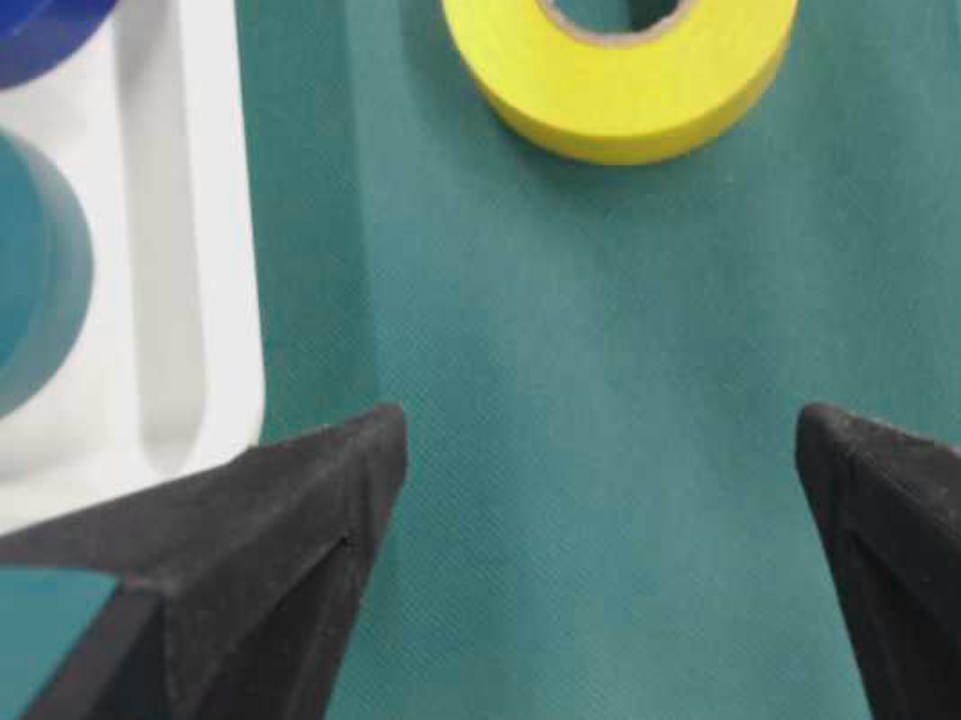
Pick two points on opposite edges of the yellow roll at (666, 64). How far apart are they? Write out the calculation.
Physical span ≈ 6.4 cm
Opposite edges: (466, 64), (778, 64)
Apparent span = 778 − 466 = 312 px
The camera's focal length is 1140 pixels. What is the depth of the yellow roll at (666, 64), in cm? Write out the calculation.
Distance = focal length × physical span / apparent span = 1140 × 6.4 / 312 = 23.4 cm
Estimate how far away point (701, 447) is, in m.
0.237
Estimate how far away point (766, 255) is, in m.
0.241
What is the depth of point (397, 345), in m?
0.245
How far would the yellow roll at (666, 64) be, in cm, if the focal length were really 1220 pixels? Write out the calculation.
Distance = focal length × physical span / apparent span = 1220 × 6.4 / 312 = 25.0 cm
